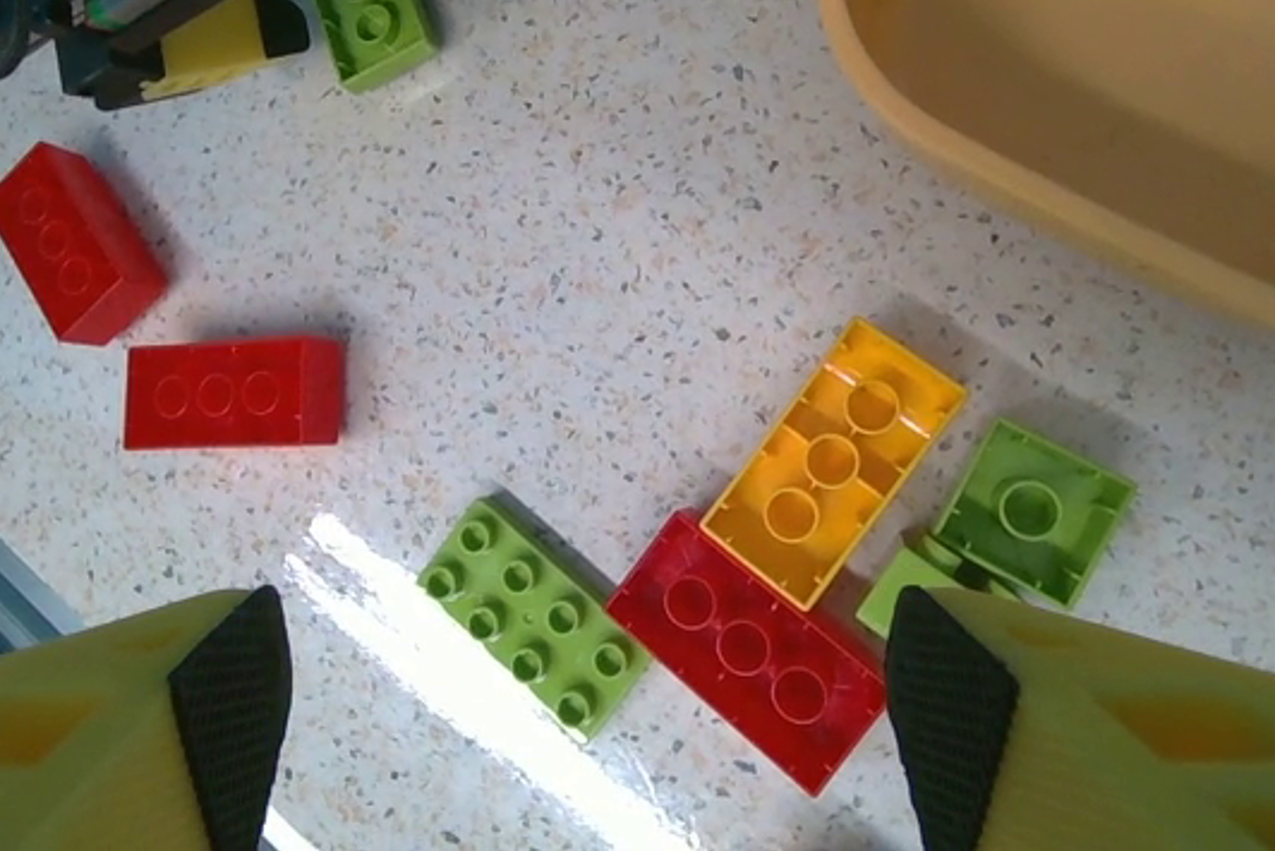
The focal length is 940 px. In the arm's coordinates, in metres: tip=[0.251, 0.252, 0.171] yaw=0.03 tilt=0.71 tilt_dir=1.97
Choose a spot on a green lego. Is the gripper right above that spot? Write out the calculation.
Green lego: at (535, 614)
Going straight down, the gripper lands at: (757, 539)
Offset right in the image ≈ -0.061 m
Offset up in the image ≈ -0.021 m
Image right, in the arm's axes = (cos(yaw), sin(yaw)) = (cos(0.03), sin(0.03)) = (1.000, 0.030)
Image up, in the arm's axes = (-sin(yaw), cos(yaw)) = (-0.030, 1.000)
Move = offset right · image right + offset up · image up = -0.061 · (1.000, 0.030) + (-0.021) · (-0.030, 1.000) = (-0.060, -0.023) m
Goal = tip + move = (0.251, 0.252) + (-0.060, -0.023) = (0.191, 0.229) m
Length of the move = √((-0.060)² + (-0.023)²) = 0.064 m
Lined up (within 0.02 m)? 0.064 ≥ 0.02, so no
